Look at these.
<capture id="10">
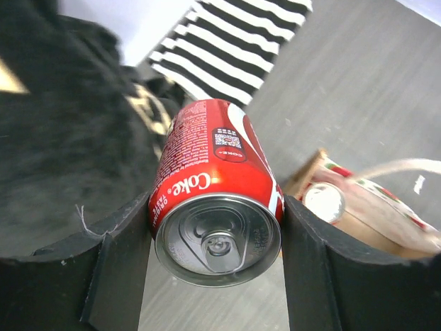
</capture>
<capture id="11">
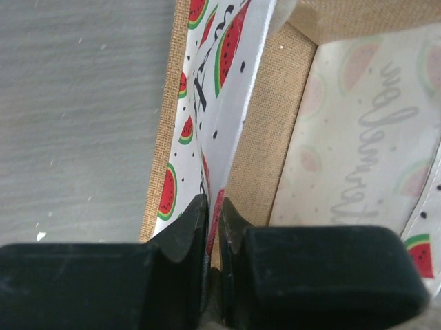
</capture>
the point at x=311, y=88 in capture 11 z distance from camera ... 0.227 m
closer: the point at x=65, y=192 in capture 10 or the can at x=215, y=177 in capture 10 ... the can at x=215, y=177 in capture 10
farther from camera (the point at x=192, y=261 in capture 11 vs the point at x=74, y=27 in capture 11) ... the point at x=74, y=27 in capture 11
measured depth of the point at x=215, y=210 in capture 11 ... 0.104 m
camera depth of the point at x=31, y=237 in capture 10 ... 0.267 m
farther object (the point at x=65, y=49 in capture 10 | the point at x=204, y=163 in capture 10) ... the point at x=65, y=49 in capture 10
